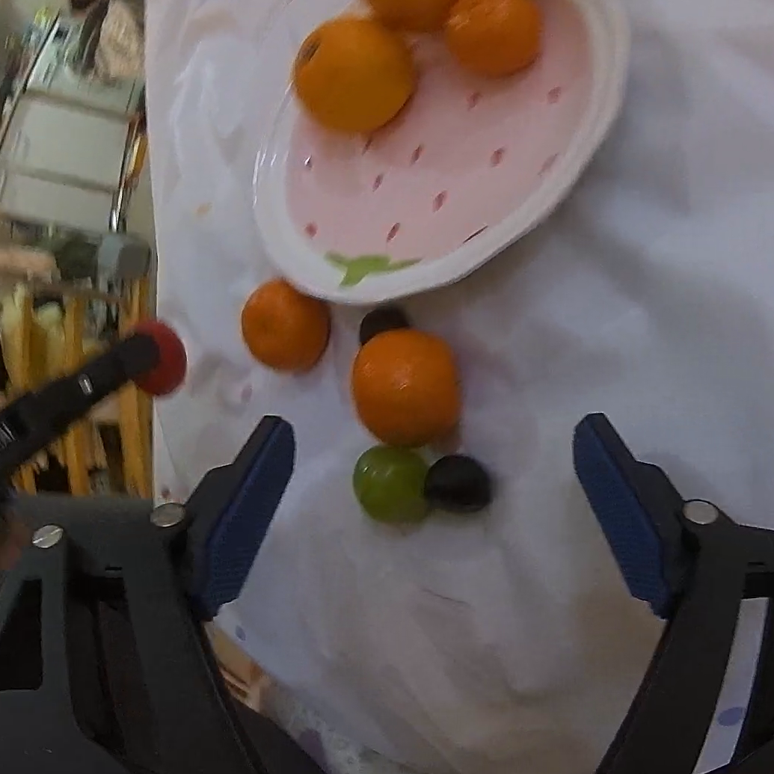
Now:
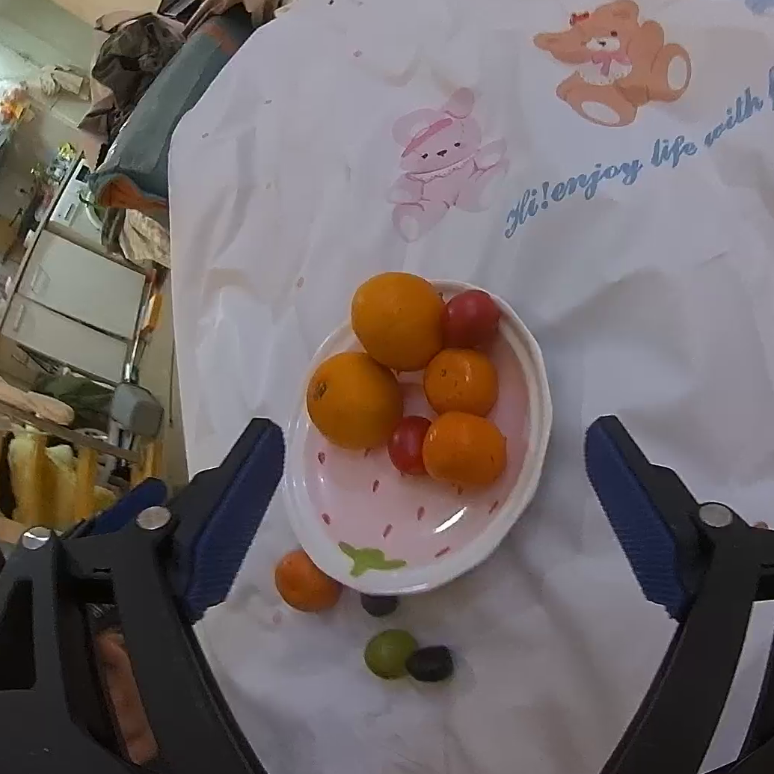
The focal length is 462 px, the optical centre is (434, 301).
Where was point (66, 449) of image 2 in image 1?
[54, 308]
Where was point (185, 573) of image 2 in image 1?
on the gripper
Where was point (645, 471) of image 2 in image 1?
on the gripper
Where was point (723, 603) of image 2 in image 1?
on the gripper
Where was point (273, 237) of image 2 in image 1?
out of view
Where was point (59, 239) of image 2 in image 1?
[38, 103]
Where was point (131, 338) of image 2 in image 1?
[117, 186]
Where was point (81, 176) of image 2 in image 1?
[57, 36]
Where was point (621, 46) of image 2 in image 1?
out of view
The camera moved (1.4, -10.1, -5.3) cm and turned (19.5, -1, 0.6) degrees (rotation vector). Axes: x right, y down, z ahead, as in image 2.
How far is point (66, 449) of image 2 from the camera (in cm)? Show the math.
Match in image 1: (54, 308)
Lens distortion: too large to triangulate
Estimated depth ≈ 145.6 cm
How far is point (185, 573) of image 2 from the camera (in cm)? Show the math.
Match in image 1: it moves with the camera, so can't triangulate
Estimated depth ≈ 6.2 cm
